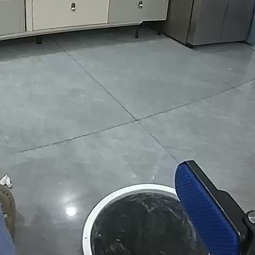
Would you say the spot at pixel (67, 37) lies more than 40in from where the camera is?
Yes.
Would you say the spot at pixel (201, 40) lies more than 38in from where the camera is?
Yes.
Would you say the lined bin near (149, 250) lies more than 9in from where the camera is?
Yes.
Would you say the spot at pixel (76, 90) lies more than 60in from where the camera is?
No.
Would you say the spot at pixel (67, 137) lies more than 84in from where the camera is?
No.
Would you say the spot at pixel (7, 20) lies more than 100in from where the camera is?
No.
